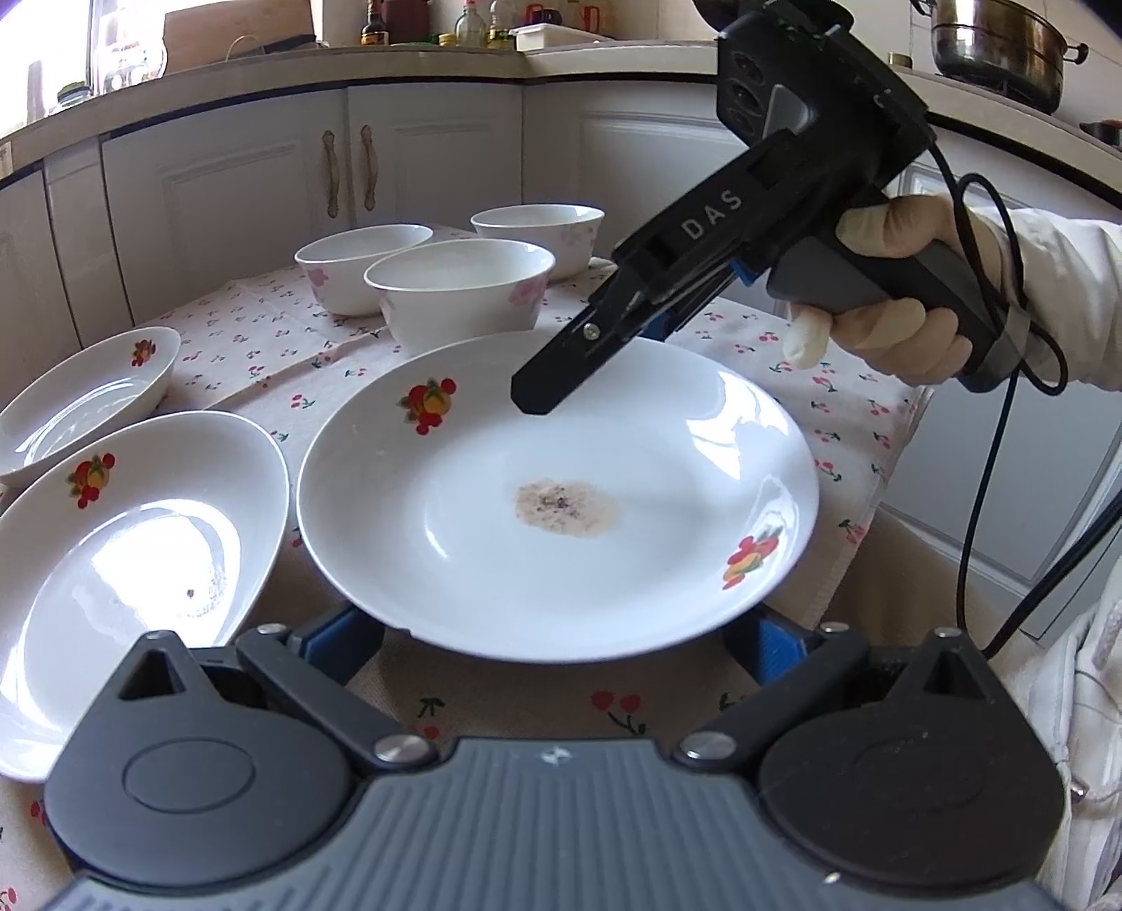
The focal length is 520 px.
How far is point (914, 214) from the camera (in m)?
0.140
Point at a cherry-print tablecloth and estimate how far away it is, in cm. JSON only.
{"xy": [280, 344], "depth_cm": 33.5}
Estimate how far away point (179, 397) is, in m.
0.280
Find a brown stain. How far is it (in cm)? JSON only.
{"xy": [561, 490], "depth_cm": 19.5}
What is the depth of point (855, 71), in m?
0.110
